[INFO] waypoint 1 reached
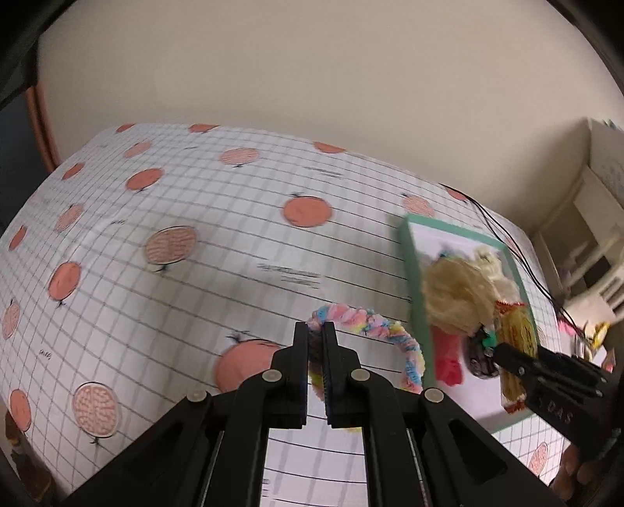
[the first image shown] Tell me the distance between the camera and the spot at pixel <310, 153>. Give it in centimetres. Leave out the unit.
41.4
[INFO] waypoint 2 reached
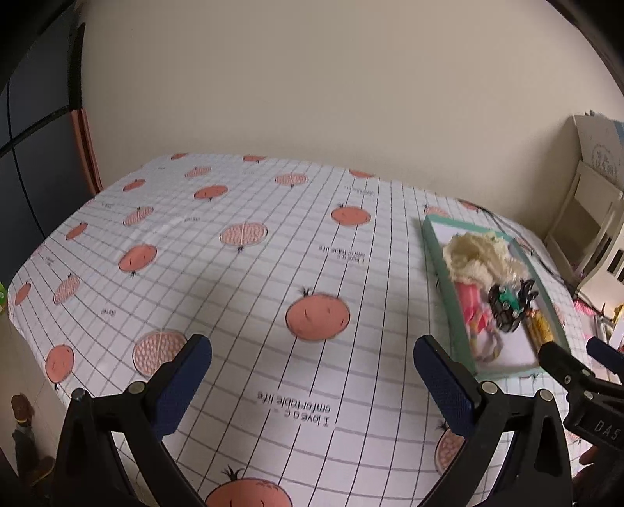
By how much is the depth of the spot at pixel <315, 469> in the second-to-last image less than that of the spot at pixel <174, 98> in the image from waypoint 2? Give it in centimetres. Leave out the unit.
43.6
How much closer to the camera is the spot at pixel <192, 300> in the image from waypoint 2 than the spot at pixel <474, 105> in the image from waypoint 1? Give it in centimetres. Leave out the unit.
5.9
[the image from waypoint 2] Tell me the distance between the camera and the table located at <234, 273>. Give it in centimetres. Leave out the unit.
29.6
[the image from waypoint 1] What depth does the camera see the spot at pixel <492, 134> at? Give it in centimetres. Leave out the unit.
34.8
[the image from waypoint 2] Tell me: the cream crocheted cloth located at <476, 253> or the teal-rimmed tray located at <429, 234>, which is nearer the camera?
cream crocheted cloth
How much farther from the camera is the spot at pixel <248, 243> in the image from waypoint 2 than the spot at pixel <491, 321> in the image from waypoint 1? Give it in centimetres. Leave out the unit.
15.5
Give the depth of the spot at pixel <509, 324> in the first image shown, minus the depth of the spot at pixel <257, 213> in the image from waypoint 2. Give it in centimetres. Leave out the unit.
-25.4
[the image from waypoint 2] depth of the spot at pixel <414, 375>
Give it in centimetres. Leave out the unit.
20.9
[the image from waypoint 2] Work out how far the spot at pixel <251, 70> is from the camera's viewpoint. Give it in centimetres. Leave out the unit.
48.7
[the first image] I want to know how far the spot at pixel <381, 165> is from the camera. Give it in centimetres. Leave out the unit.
43.2
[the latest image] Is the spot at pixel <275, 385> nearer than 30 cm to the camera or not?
yes
